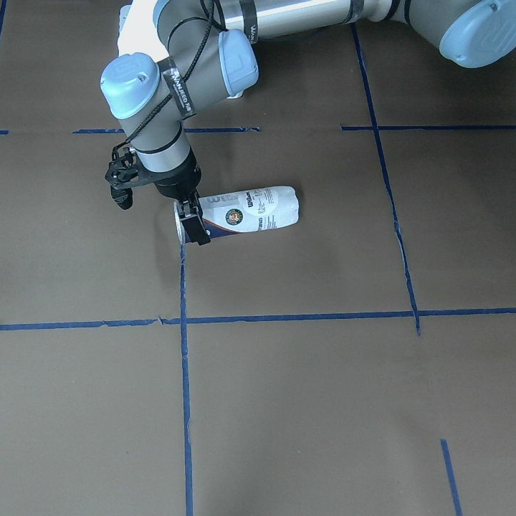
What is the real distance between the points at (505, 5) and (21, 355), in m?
0.85
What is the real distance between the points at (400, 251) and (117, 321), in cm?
52.3
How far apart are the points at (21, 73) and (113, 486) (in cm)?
82.5
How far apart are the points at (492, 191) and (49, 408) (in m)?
0.90
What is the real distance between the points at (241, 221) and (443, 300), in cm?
38.3
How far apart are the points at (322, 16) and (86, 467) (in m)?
0.76
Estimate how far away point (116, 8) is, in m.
1.12
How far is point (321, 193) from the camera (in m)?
0.95
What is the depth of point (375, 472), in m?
0.75
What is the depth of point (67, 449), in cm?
74.6
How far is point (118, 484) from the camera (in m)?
0.73
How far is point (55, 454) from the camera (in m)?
0.74
